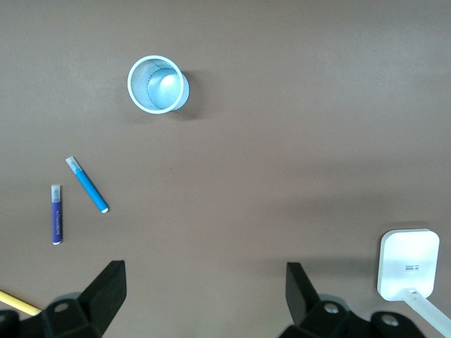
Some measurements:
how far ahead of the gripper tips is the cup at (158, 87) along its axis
38 centimetres
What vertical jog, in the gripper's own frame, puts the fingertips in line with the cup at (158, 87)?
up: 17 centimetres
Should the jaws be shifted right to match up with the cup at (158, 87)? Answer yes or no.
no
